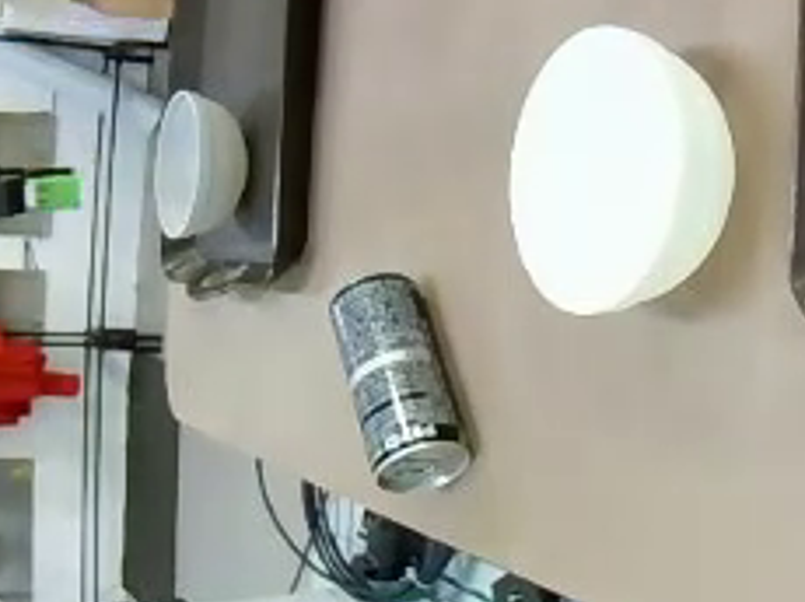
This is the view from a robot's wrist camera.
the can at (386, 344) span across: 49 mm.
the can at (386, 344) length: 118 mm.
